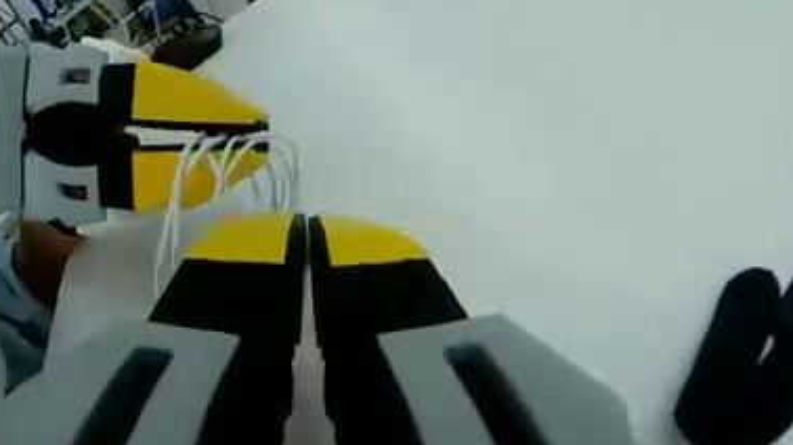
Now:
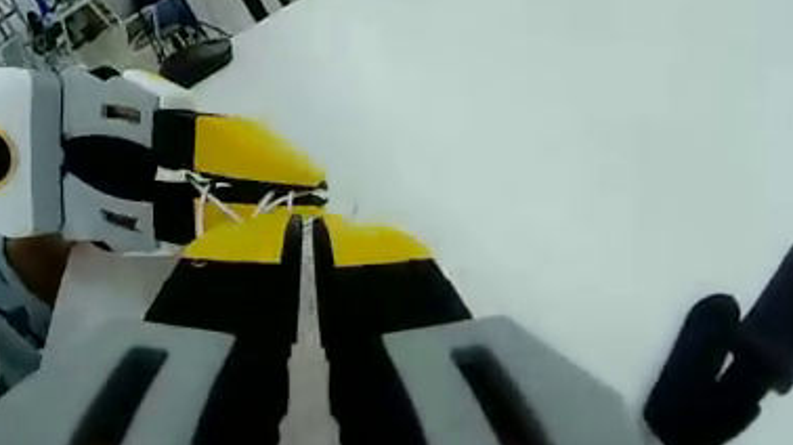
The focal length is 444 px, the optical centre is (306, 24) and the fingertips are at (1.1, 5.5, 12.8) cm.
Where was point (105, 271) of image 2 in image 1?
[99, 270]
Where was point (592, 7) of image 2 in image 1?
out of view
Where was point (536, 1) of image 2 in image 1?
out of view
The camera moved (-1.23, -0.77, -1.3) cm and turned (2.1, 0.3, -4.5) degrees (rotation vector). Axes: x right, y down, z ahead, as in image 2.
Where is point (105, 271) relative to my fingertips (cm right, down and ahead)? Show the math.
In image 1: (99, 270)
Lens distortion: too large to triangulate
Depth by eye ≈ 23.7 cm
Right of the camera ≈ -13.2 cm
Down from the camera ≈ 16.2 cm
From the fingertips = (right, down, depth) − fingertips = (-13.2, 16.2, 23.7) − (1.1, 5.5, 12.8) = (-14.3, 10.7, 10.9) cm
Would closing now pinch that exact spot? no
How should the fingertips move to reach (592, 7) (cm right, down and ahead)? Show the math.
In image 1: out of view, so can't triangulate
Depth by eye ≈ 25.4 cm
Right of the camera ≈ 19.3 cm
Down from the camera ≈ -1.2 cm
From the fingertips = (right, down, depth) − fingertips = (19.3, -1.2, 25.4) − (1.1, 5.5, 12.8) = (18.2, -6.7, 12.6) cm
Would closing now pinch that exact spot? no
